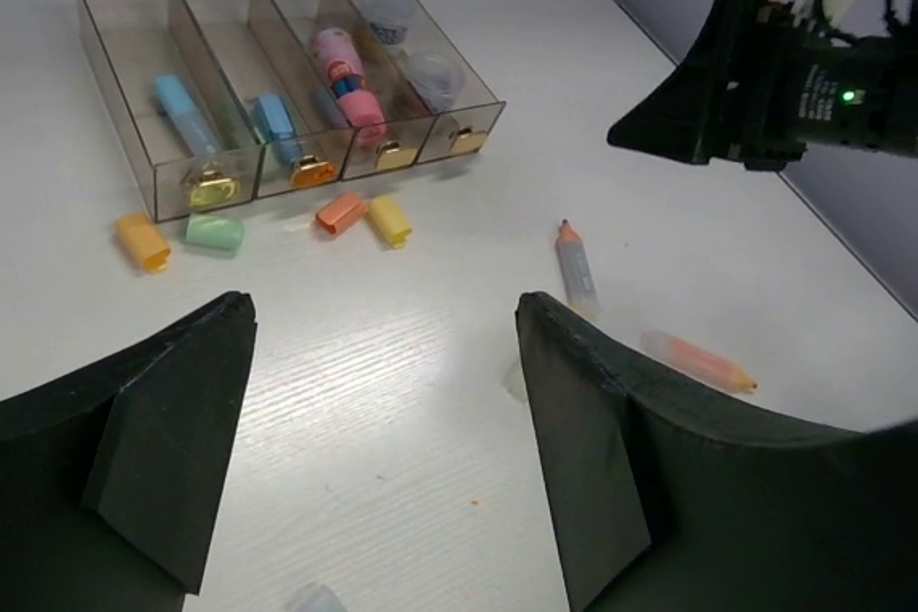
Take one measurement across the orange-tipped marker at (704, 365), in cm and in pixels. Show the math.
Actual size ≈ 10.6 cm
Opposite edges: (641, 336), (755, 389)
Size in the image = √((755 - 641)² + (389 - 336)²) = 126 px
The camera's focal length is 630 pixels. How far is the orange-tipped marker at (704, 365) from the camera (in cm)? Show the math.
Depth = focal length · actual size / size in the image = 630 · 10.6 / 126 = 53.0 cm
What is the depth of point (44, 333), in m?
0.392
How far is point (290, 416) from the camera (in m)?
0.410
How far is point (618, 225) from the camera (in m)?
0.623
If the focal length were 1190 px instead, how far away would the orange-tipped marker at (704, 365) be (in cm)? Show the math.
Depth = focal length · actual size / size in the image = 1190 · 10.6 / 126 = 100.1 cm
